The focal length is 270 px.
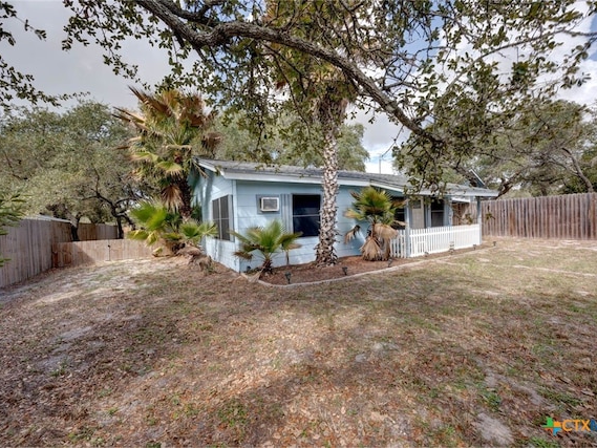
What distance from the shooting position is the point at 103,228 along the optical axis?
1720cm

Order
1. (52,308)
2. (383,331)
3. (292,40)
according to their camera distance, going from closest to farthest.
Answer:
1. (292,40)
2. (383,331)
3. (52,308)

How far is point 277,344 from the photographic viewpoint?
135 inches

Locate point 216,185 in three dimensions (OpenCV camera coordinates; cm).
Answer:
(-277, -131, 908)

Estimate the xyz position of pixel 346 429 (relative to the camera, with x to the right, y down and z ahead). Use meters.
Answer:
(0.38, 1.61, 2.12)

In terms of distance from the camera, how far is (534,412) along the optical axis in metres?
2.25

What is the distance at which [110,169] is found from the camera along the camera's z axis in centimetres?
1286

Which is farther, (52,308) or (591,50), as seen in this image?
(52,308)

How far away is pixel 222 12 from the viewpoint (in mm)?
3084

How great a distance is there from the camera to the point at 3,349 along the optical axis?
11.6 ft

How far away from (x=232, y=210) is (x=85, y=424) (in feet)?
18.8

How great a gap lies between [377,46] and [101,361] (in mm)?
5416

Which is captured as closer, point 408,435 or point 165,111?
point 408,435

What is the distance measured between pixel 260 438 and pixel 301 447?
12.7 inches

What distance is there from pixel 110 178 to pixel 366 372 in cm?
1502

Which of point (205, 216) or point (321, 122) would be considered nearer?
point (321, 122)

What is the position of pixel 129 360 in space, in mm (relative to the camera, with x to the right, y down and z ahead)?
(-2022, 1630, 3210)

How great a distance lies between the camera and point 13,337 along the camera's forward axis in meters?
3.90

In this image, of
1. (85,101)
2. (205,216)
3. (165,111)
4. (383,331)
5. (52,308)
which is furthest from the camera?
(85,101)

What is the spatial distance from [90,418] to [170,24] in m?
3.77

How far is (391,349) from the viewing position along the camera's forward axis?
10.5 feet

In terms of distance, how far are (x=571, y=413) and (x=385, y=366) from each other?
57.8 inches

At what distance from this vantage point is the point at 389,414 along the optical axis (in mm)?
2243
